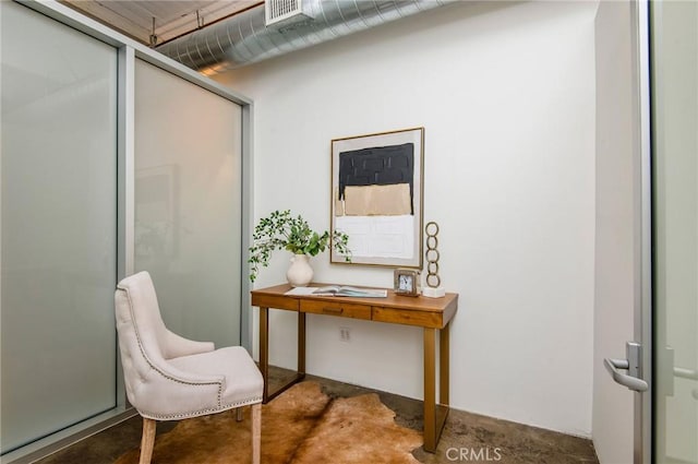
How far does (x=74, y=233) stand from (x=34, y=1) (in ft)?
3.87

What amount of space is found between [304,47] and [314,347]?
7.68ft

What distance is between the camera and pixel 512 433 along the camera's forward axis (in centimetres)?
200

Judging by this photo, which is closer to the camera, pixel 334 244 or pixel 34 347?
pixel 34 347

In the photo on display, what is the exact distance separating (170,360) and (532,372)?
2.11 m

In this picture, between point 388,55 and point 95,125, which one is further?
point 388,55

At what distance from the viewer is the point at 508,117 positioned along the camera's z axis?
2.15m

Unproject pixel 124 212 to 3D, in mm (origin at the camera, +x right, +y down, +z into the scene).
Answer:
(-1384, -121, 2098)

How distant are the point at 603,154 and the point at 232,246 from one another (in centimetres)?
270

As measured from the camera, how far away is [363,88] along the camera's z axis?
2.61 meters

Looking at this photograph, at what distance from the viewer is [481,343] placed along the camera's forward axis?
2223 millimetres

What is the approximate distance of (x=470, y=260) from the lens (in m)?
2.26

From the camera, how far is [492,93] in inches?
86.5

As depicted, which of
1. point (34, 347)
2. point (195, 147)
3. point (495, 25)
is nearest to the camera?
point (34, 347)

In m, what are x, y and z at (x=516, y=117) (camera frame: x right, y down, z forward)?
(1.05, -0.72, 2.13)

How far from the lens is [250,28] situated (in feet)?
8.12

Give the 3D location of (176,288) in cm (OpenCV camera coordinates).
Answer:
(-127, 42, 249)

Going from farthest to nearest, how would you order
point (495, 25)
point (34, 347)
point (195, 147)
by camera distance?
1. point (195, 147)
2. point (495, 25)
3. point (34, 347)

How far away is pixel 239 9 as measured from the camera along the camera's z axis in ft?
9.11

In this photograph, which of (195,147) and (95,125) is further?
(195,147)

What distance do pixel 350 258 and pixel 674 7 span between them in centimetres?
214

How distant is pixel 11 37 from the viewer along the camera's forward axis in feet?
5.53

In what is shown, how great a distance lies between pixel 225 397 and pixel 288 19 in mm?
2280
